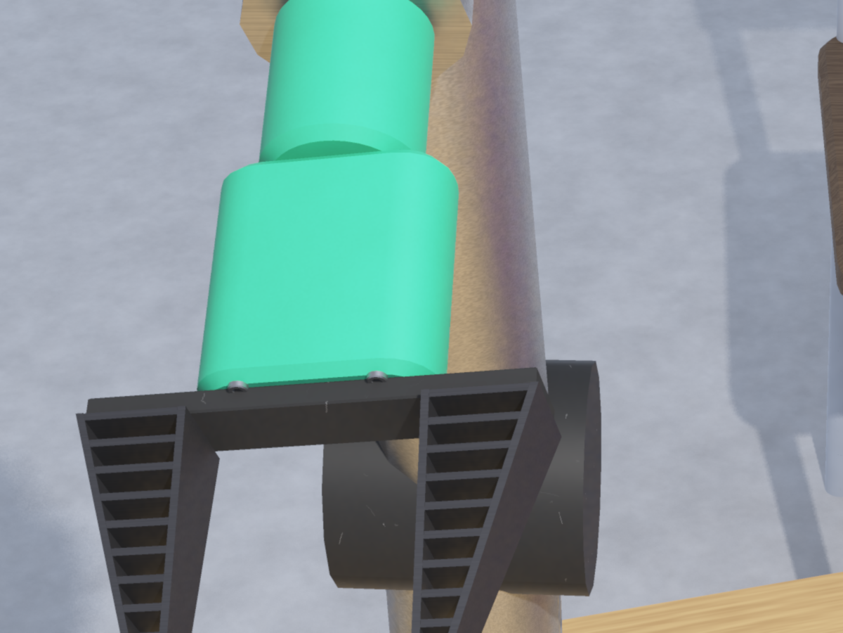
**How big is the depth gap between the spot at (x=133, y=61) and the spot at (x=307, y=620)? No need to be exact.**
1.0 meters more distance.

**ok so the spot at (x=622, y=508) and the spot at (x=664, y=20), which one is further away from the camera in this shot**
The spot at (x=664, y=20) is further away.

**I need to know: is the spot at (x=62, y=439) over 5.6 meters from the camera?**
no

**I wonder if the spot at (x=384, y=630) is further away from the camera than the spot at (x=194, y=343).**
no

